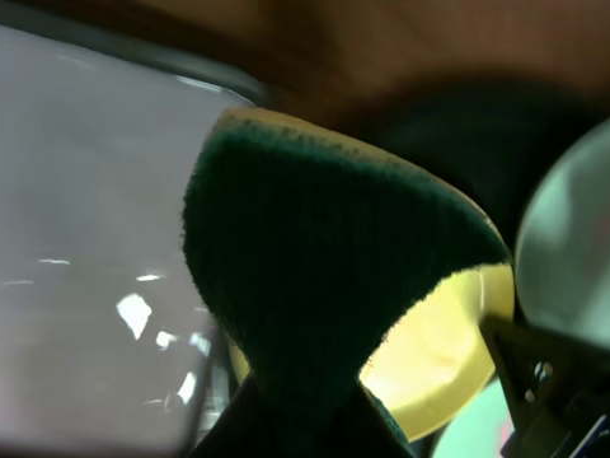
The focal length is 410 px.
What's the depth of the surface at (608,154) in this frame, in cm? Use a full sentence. The range from the camera to the surface at (608,154) is 26.3 cm.
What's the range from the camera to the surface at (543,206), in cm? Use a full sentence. The surface at (543,206) lies at roughly 26.9 cm from the camera.
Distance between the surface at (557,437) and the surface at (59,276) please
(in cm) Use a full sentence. The real-world distance between the surface at (557,437) and the surface at (59,276) is approximately 29.0 cm.
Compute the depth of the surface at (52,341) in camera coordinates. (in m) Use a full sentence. From the viewpoint of this photo, the surface at (52,341) is 0.252 m away.
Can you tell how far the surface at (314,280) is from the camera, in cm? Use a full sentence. The range from the camera to the surface at (314,280) is 7.8 cm.
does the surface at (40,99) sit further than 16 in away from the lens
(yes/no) no
